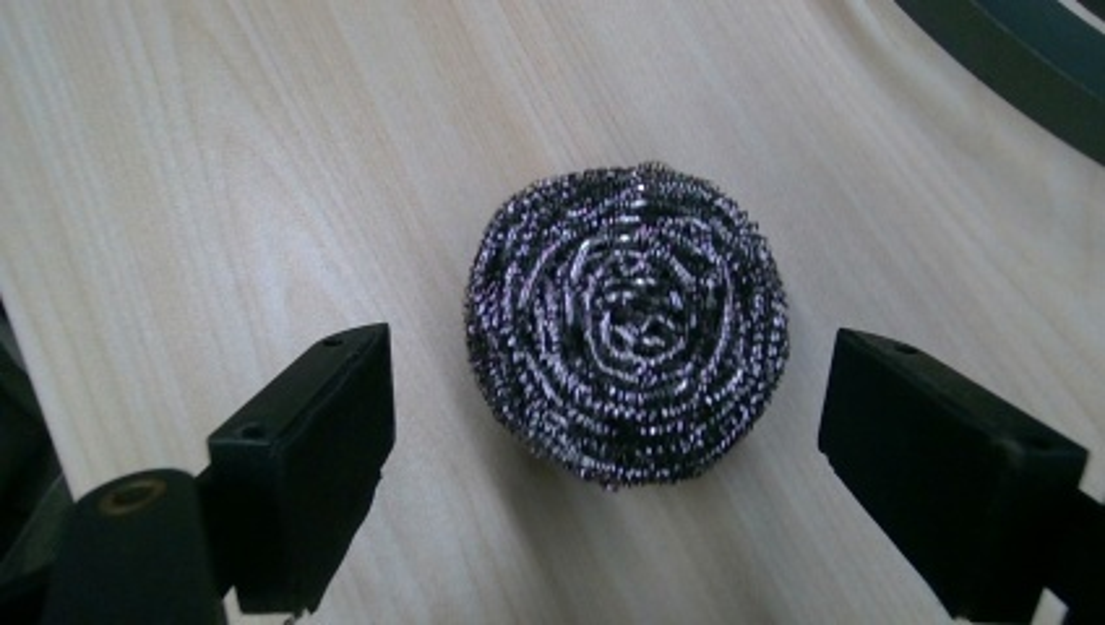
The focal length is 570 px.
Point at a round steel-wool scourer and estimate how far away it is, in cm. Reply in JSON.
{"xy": [626, 303], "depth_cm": 9.8}
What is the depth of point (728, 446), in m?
0.099
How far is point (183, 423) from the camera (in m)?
0.136
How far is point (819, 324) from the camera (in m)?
0.132
